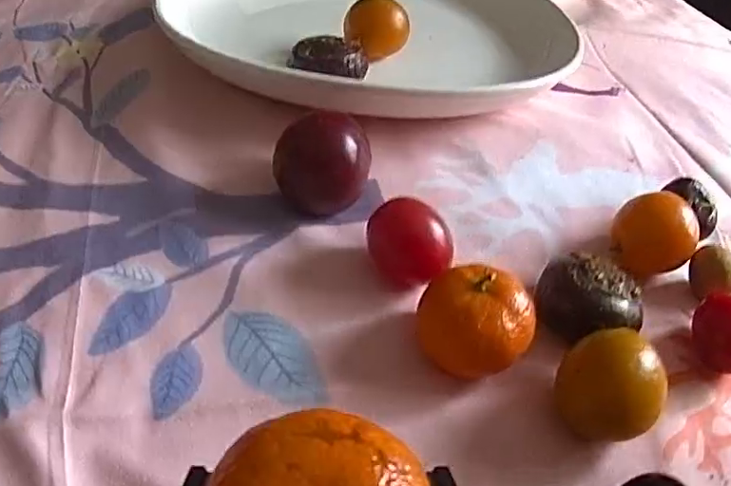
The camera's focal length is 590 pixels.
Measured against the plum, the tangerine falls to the right in the image.
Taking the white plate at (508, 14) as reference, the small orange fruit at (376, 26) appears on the left side in the photo.
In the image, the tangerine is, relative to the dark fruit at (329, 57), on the right.
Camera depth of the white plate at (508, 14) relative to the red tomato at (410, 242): farther.
